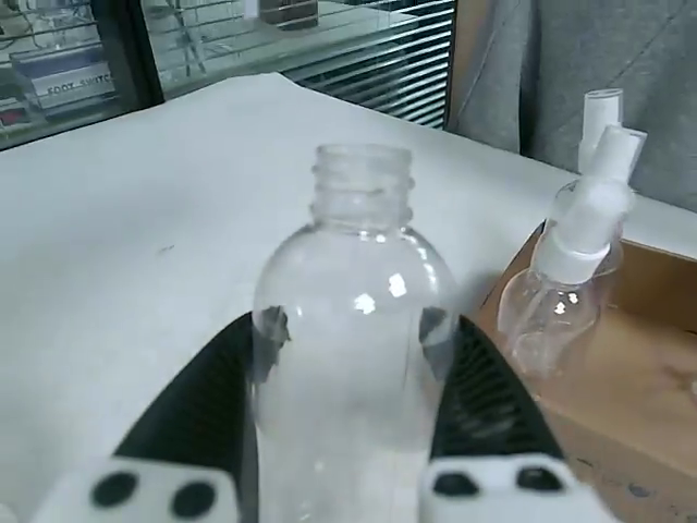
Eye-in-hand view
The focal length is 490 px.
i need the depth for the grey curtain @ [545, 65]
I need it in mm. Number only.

453

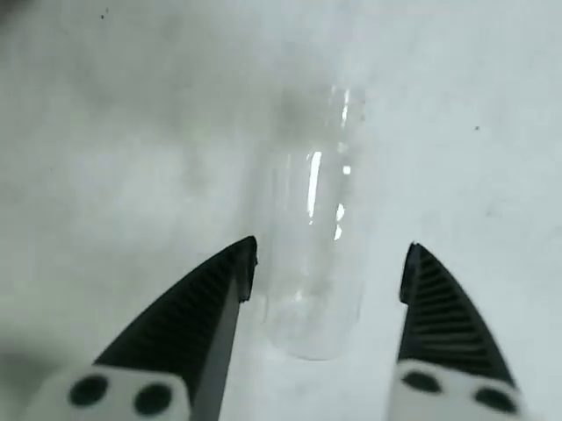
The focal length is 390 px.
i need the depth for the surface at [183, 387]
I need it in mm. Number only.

73

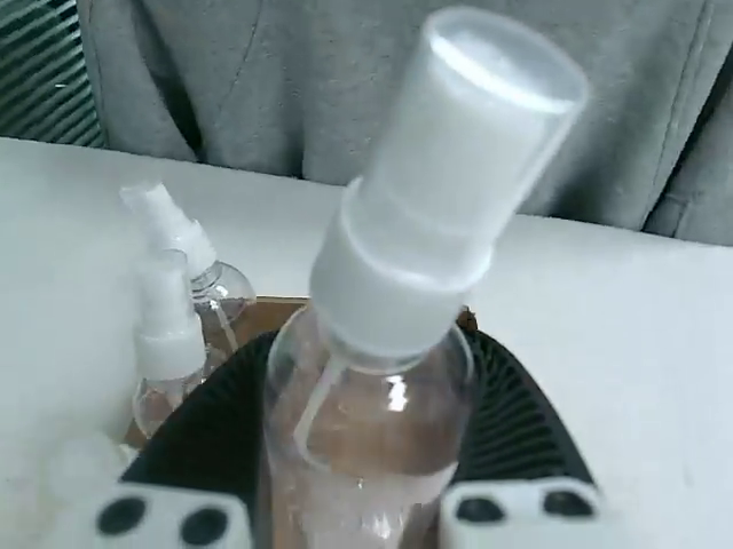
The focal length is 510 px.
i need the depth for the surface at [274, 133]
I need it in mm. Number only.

422

